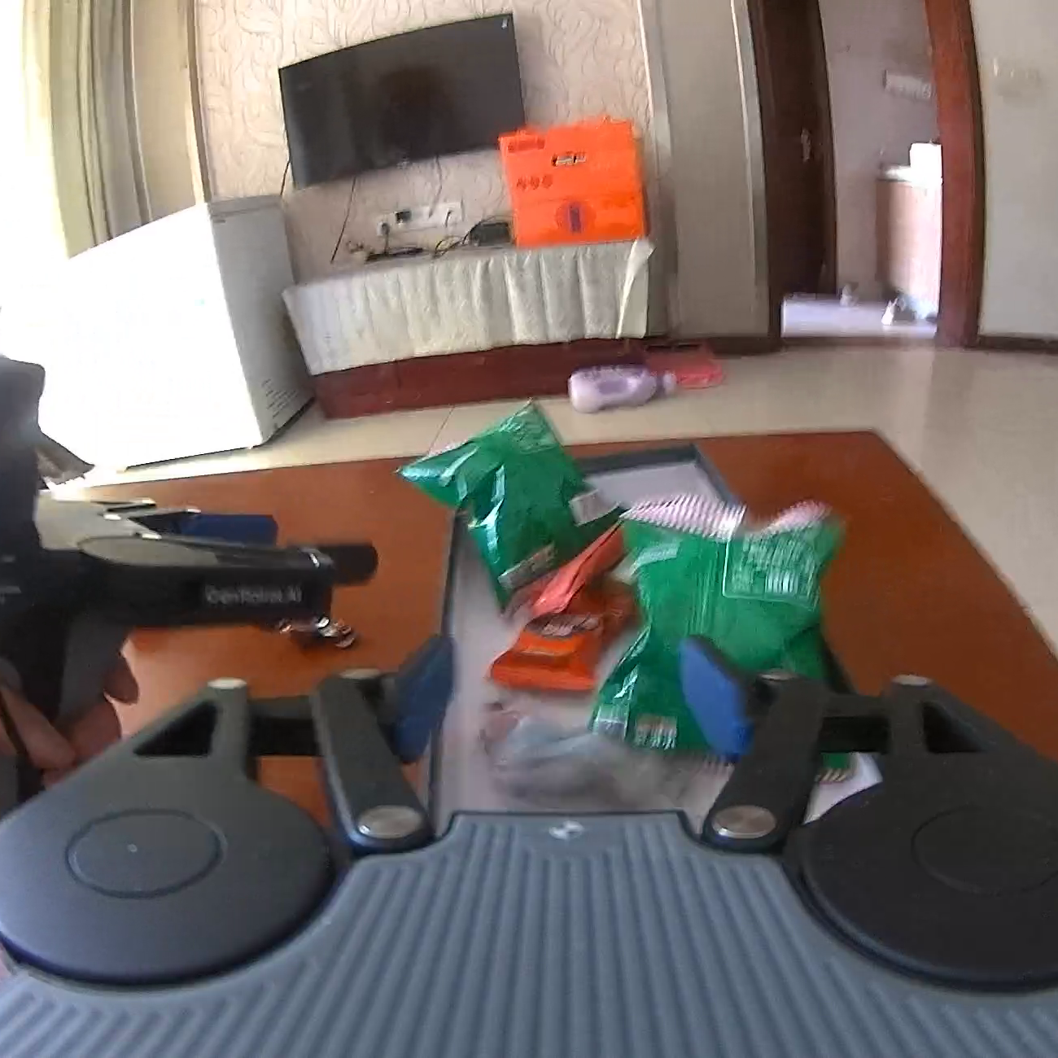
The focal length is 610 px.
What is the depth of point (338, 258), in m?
2.124
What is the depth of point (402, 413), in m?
2.019
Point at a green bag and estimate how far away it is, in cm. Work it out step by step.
Pixel: (520, 490)
Edge pixels: (468, 527), (566, 452)
Span in the image = sqrt((566 - 468)**2 + (527 - 452)**2) = 123 px
Real span ~ 7.1 cm
Depth = focal length * real span / span in the image = 610 * 7.1 / 123 = 35.2 cm
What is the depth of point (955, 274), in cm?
215.7
